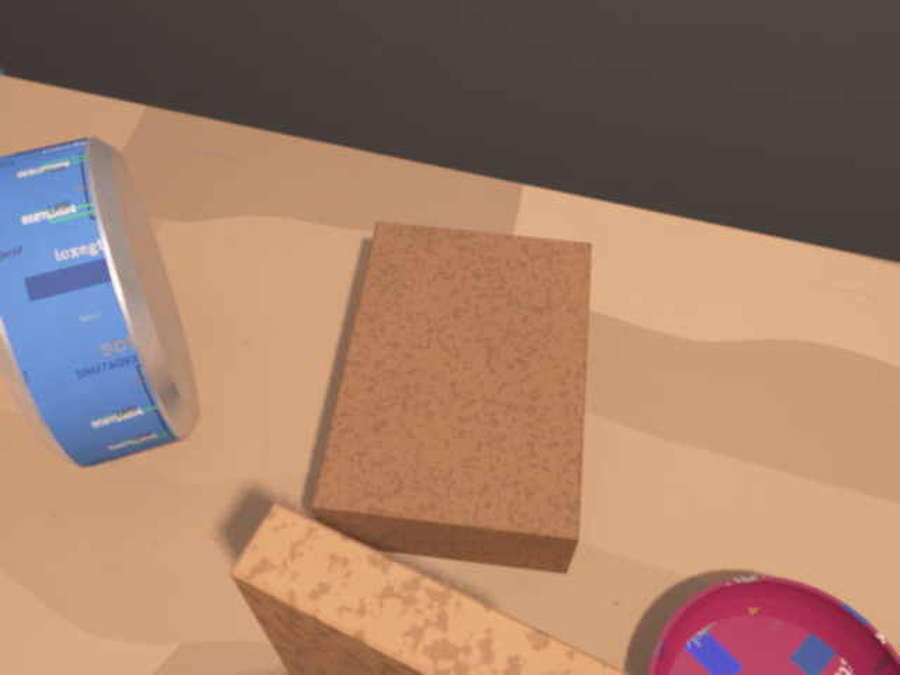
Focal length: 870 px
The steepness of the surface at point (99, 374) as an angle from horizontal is 62°.
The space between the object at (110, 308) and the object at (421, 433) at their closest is 0.036 meters.
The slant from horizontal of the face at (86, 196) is 7°.
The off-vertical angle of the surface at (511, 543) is 0°.
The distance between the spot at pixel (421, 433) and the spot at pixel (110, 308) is 0.084 meters.
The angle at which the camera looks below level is 56°.
